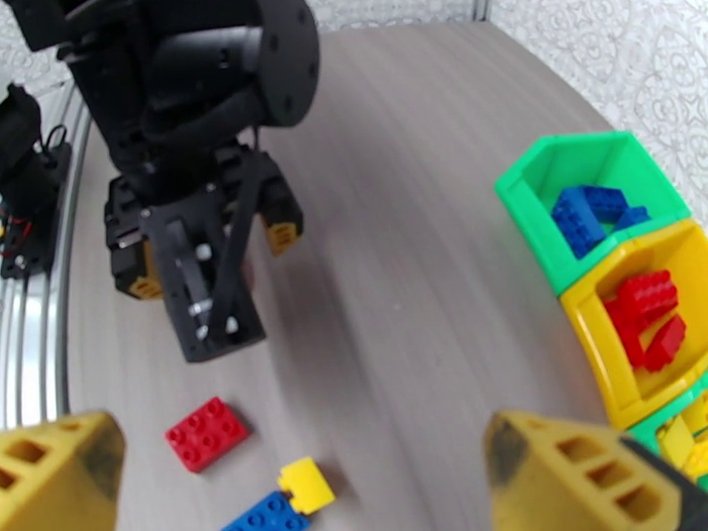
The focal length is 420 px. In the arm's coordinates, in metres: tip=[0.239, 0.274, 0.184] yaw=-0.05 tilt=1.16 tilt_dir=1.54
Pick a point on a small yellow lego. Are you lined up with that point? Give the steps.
Small yellow lego: pixel (302, 481)
Spot straight below the gripper: (324, 486)
Error right in the image ≈ -0.013 m
Error up in the image ≈ 0.003 m
Image right, in the arm's axes = (cos(yaw), sin(yaw)) = (cos(-0.05), sin(-0.05)) = (0.999, -0.050)
Image up, in the arm's axes = (-sin(yaw), cos(yaw)) = (0.050, 0.999)
Move = error right × image right + error up × image up = -0.013 × (0.999, -0.050) + 0.003 × (0.050, 0.999) = (-0.013, 0.004) m
Goal = tip + move = (0.239, 0.274) + (-0.013, 0.004) = (0.226, 0.278) m
Distance to move = √((-0.013)² + 0.004²) = 0.014 m
Lined up (within 0.02 m)? 0.014 < 0.02, so yes
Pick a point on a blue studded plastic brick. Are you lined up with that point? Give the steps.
Blue studded plastic brick: pixel (271, 517)
Spot straight below the gripper: (324, 486)
Error right in the image ≈ -0.032 m
Error up in the image ≈ -0.020 m
Image right, in the arm's axes = (cos(yaw), sin(yaw)) = (cos(-0.05), sin(-0.05)) = (0.999, -0.050)
Image up, in the arm's axes = (-sin(yaw), cos(yaw)) = (0.050, 0.999)
Move = error right × image right + error up × image up = -0.032 × (0.999, -0.050) + (-0.020) × (0.050, 0.999) = (-0.033, -0.018) m
Goal = tip + move = (0.239, 0.274) + (-0.033, -0.018) = (0.206, 0.256) m
Distance to move = √((-0.033)² + (-0.018)²) = 0.038 m
Lined up (within 0.02 m)? 0.038 ≥ 0.02, so no
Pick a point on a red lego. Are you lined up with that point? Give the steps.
Red lego: pixel (211, 431)
Spot straight below the gripper: (324, 486)
Error right in the image ≈ -0.072 m
Error up in the image ≈ 0.036 m
Image right, in the arm's axes = (cos(yaw), sin(yaw)) = (cos(-0.05), sin(-0.05)) = (0.999, -0.050)
Image up, in the arm's axes = (-sin(yaw), cos(yaw)) = (0.050, 0.999)
Move = error right × image right + error up × image up = -0.072 × (0.999, -0.050) + 0.036 × (0.050, 0.999) = (-0.070, 0.040) m
Goal = tip + move = (0.239, 0.274) + (-0.070, 0.040) = (0.169, 0.314) m
Distance to move = √((-0.070)² + 0.040²) = 0.081 m
Lined up (within 0.02 m)? 0.081 ≥ 0.02, so no
